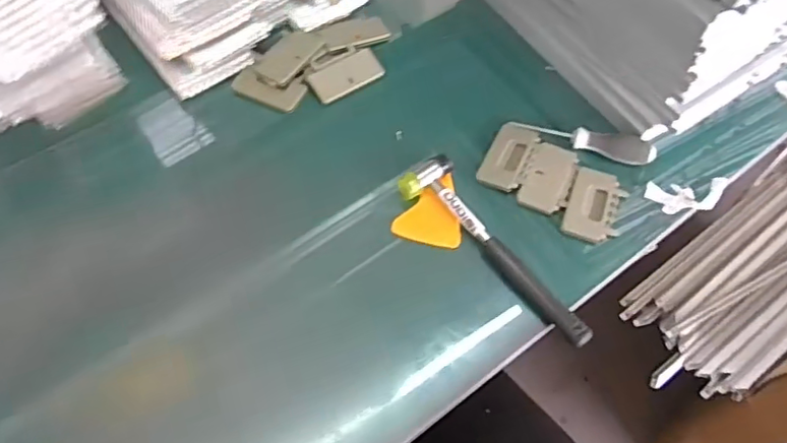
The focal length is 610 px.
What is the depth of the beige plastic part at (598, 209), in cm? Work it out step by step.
Opposite edges: (604, 172), (585, 241)
True span ≈ 7.7 cm
Span in the image = √((604 - 585)² + (241 - 172)²) = 72 px
Distance from the camera = focal length × true span / span in the image = 610 × 7.7 / 72 = 65.2 cm
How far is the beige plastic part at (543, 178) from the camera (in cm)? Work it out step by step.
Opposite edges: (558, 146), (536, 210)
True span ≈ 7.5 cm
Span in the image = √((558 - 536)² + (210 - 146)²) = 68 px
Distance from the camera = focal length × true span / span in the image = 610 × 7.5 / 68 = 67.3 cm
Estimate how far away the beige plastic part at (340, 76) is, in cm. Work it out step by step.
Opposite edges: (313, 91), (377, 59)
True span ≈ 8.8 cm
Span in the image = √((377 - 313)² + (91 - 59)²) = 72 px
Distance from the camera = focal length × true span / span in the image = 610 × 8.8 / 72 = 74.6 cm
